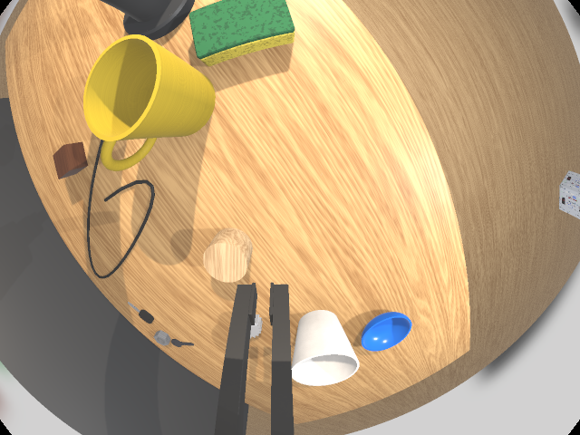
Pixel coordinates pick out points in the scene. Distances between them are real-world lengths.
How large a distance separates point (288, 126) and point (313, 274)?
0.553 feet

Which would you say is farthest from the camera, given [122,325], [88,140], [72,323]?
[122,325]

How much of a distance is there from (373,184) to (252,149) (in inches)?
5.14

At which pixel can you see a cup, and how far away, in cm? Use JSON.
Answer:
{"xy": [319, 342], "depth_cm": 21.7}

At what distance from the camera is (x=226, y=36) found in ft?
0.46

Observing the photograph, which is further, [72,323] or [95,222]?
[72,323]

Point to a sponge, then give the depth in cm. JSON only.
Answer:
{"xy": [239, 28], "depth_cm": 13.8}

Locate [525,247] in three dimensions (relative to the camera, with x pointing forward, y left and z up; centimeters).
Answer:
(123.2, -227.7, -29.4)

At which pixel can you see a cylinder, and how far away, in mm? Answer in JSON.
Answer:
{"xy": [228, 255], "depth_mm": 205}

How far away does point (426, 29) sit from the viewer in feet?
2.38

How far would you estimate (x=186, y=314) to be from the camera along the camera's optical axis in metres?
0.28

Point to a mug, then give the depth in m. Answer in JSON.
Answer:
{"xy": [130, 93], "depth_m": 0.138}

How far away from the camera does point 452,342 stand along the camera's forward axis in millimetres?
337

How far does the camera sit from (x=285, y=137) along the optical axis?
8.01 inches

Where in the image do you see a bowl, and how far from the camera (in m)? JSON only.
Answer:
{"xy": [385, 331], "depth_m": 0.296}

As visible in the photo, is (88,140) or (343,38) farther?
(88,140)

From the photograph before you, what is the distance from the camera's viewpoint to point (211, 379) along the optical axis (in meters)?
0.35

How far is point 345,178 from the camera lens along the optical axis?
0.22 metres

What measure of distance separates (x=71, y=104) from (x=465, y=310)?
743 mm

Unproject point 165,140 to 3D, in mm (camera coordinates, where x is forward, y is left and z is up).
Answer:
(200, 134, 83)

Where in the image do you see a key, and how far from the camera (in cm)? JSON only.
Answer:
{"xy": [143, 314], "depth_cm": 28.6}

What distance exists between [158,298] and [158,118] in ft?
0.89

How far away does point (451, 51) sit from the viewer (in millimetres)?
759
